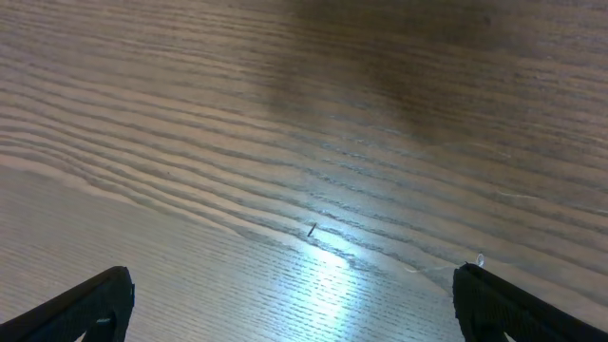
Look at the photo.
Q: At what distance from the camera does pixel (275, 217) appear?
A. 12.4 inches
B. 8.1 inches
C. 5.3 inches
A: B. 8.1 inches
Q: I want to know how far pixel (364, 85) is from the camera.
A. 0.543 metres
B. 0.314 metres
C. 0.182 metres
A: C. 0.182 metres
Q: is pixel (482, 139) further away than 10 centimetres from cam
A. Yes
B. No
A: A. Yes
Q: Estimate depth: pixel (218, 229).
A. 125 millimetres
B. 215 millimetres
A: B. 215 millimetres
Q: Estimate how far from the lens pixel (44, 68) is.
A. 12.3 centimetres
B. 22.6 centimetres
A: B. 22.6 centimetres
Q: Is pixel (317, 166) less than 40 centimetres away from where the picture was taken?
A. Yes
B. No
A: A. Yes
